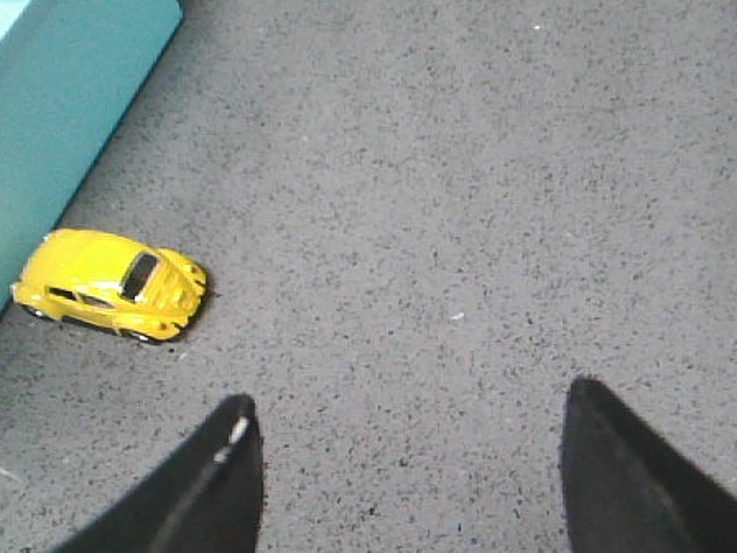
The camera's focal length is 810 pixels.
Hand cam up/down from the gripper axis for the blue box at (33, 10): up
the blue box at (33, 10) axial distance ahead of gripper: 0.342 meters
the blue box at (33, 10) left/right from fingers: 0.201 meters to the left
